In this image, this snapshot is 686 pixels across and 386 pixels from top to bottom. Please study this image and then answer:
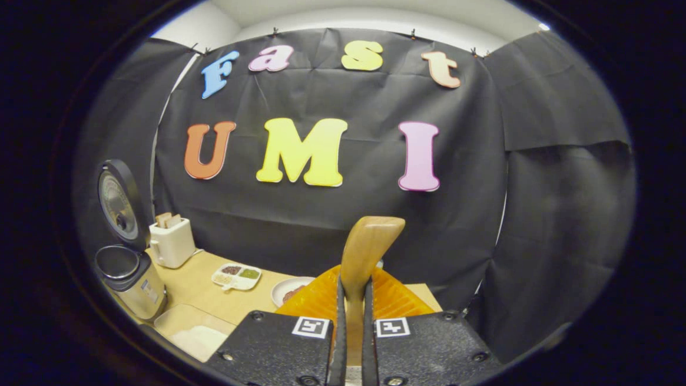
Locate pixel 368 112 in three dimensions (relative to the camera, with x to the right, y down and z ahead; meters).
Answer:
(0.096, -0.353, 0.667)

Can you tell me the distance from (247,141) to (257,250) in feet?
1.67

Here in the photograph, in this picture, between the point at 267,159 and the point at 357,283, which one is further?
the point at 267,159

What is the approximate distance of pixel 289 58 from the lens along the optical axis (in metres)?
0.64

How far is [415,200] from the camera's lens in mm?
657

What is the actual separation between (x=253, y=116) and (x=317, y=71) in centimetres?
35.9

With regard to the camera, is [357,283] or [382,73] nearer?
[357,283]

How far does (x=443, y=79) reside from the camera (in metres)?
0.62

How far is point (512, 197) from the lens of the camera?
0.55m

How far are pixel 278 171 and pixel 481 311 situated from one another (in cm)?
123.5

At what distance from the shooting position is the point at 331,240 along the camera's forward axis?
2.243ft

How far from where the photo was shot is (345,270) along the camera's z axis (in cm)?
10.0

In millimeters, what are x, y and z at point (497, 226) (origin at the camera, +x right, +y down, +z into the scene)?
(694, 173, 620)

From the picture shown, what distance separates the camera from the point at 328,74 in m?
0.66

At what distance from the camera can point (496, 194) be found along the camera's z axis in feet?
2.01

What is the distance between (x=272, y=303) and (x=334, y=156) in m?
0.59

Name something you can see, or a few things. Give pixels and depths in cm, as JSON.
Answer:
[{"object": "wooden spoon", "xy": [364, 253], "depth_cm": 9.8}]

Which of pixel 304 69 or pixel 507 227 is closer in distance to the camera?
pixel 507 227
